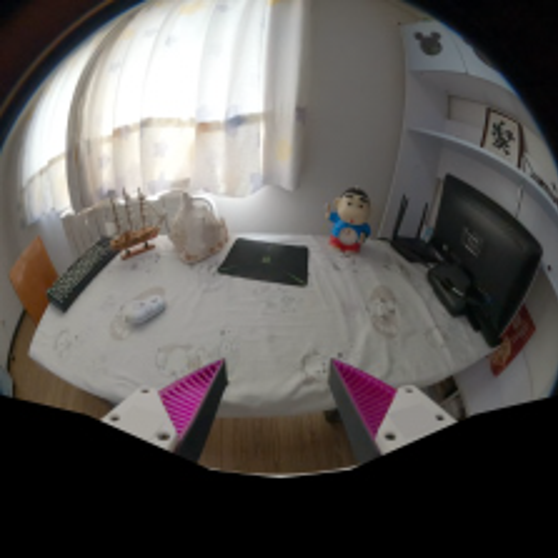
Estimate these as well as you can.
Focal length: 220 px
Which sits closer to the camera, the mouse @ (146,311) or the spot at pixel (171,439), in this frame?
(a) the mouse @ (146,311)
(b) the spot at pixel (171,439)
(b) the spot at pixel (171,439)
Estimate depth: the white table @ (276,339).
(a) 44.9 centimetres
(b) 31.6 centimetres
(a) 44.9 centimetres
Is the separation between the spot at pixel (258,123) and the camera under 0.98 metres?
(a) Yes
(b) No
(a) Yes
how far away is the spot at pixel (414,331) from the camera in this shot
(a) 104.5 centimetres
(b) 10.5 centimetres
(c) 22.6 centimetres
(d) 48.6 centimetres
(d) 48.6 centimetres
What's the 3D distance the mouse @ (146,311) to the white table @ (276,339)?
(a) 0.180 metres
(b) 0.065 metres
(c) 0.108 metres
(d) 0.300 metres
(d) 0.300 metres
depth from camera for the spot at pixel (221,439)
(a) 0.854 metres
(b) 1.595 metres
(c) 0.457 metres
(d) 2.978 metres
(a) 0.854 metres
